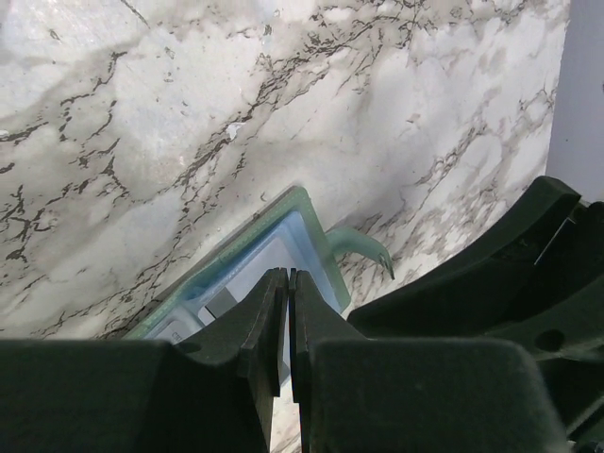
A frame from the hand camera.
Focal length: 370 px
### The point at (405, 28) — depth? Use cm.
Estimated at 21.3 cm.

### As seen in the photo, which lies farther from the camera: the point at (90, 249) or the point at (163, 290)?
It's the point at (163, 290).

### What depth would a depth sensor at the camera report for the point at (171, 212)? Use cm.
Depth: 15.7 cm.

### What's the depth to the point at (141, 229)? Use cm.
Depth: 15.1 cm.

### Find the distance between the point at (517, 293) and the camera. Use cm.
It's about 18.3 cm away.

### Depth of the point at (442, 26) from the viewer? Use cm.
It's about 23.5 cm away.

